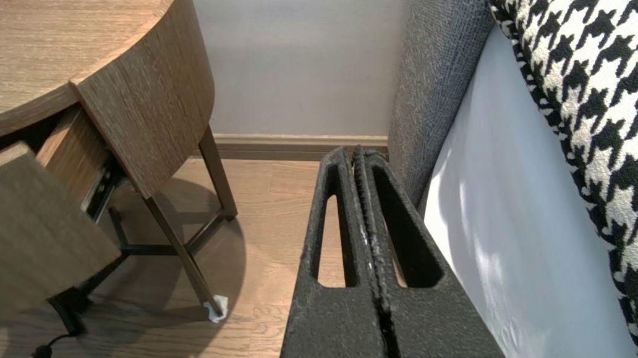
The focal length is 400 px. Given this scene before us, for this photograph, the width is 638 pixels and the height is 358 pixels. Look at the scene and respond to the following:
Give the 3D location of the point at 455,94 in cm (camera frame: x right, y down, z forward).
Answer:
(13.5, -8.5, 40.4)

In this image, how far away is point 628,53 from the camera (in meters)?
0.165

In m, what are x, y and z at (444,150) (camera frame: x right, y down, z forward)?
(0.142, -0.032, 0.464)

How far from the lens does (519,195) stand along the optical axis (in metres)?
0.257

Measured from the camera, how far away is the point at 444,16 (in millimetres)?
356

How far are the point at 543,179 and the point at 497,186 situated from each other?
1.85 inches

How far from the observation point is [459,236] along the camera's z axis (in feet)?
1.154

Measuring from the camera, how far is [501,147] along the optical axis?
28.3 centimetres

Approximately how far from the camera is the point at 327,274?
2.587 ft

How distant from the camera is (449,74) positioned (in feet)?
1.278

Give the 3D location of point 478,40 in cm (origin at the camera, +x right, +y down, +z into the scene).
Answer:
(13.6, -11.9, 34.7)

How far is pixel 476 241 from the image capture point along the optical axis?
1.021ft

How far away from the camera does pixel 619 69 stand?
0.549ft

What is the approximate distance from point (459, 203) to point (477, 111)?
8.1 centimetres

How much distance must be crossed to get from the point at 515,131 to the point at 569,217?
72 mm
